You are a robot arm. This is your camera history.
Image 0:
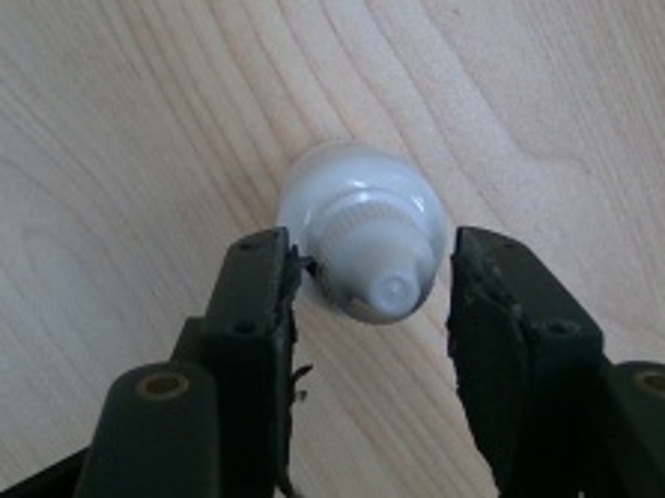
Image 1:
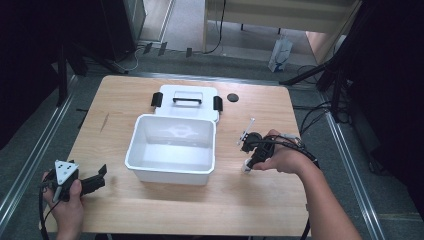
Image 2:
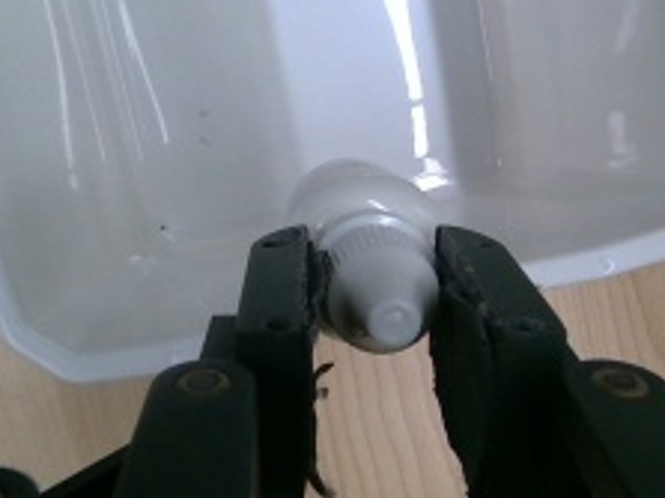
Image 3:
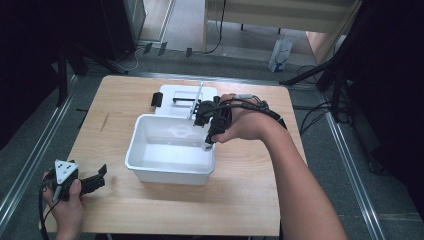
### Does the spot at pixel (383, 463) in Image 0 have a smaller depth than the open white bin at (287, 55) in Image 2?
Yes

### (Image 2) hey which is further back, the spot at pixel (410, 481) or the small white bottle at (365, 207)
spot at pixel (410, 481)

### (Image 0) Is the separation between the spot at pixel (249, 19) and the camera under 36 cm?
Yes

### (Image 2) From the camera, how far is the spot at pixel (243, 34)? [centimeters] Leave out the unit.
25.8

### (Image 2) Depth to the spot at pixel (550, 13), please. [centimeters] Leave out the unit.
23.4

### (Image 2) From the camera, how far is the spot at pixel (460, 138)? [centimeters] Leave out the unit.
26.9

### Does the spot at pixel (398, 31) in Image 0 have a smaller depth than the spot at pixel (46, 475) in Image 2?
Yes

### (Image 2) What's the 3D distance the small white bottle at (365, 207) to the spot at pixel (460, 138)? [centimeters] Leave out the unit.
16.2

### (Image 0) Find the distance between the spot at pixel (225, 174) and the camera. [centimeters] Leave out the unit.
15.9

